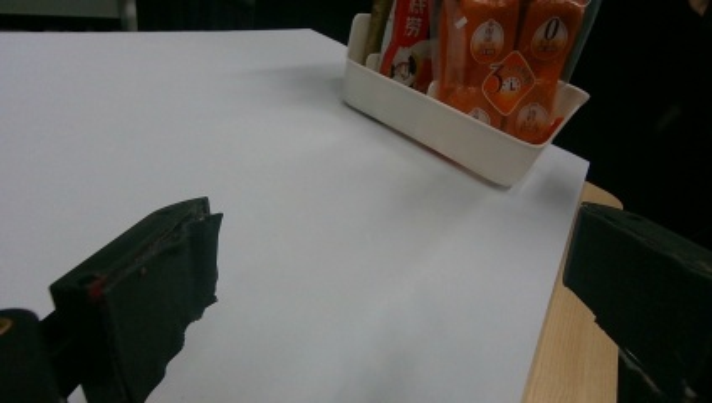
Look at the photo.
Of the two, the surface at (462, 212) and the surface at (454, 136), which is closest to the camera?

surface at (462, 212)

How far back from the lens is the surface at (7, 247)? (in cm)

16.7

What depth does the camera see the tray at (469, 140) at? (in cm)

34.1

